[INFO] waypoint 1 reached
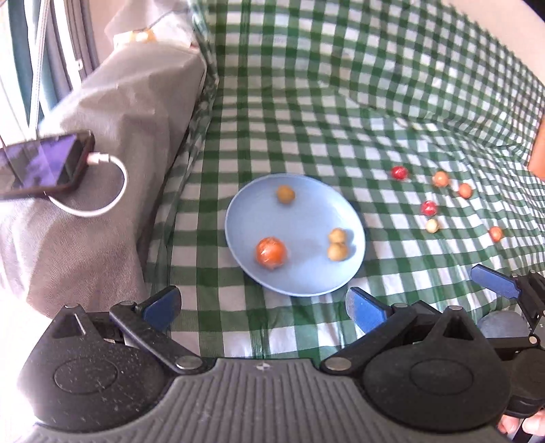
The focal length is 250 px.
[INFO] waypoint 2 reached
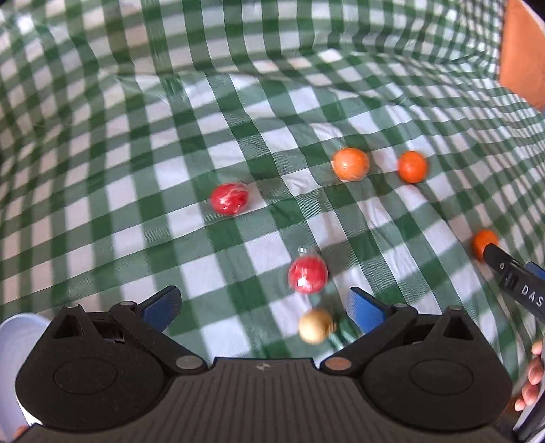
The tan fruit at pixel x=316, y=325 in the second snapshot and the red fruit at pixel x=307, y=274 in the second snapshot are 3.9 centimeters apart.
